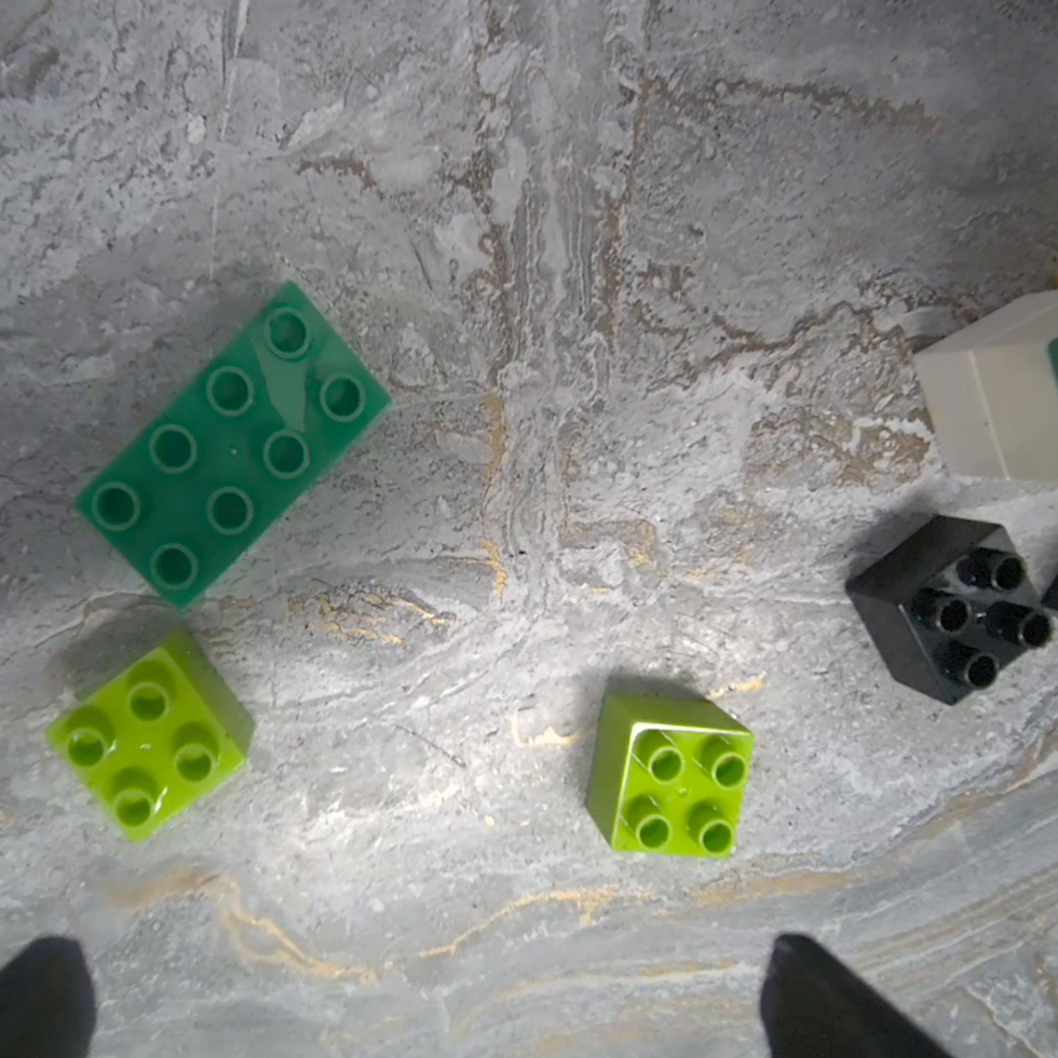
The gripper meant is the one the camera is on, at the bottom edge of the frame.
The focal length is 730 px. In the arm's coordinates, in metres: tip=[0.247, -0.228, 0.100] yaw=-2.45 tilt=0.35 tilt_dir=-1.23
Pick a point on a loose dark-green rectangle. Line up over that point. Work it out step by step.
Loose dark-green rectangle: pixel (232, 445)
Where the gripper would land: (384, 731)
Error right in the picture ~ -0.032 m
Error up in the picture ~ 0.067 m
Picture right, in the arm's axes = (cos(yaw), sin(yaw)) = (cos(-2.45), sin(-2.45)) = (-0.770, -0.638)
Picture up, in the arm's axes = (-sin(yaw), cos(yaw)) = (0.638, -0.770)
Move = error right * picture right + error up * picture up = -0.032 * (-0.770, -0.638) + 0.067 * (0.638, -0.770) = (0.067, -0.031) m
New position = tip + move = (0.247, -0.228) + (0.067, -0.031) = (0.314, -0.259) m
Length of the move = sqrt(0.067**2 + (-0.031)**2) = 0.074 m
Lined up before the move (within 0.02 m)? 0.074 >= 0.02, so no
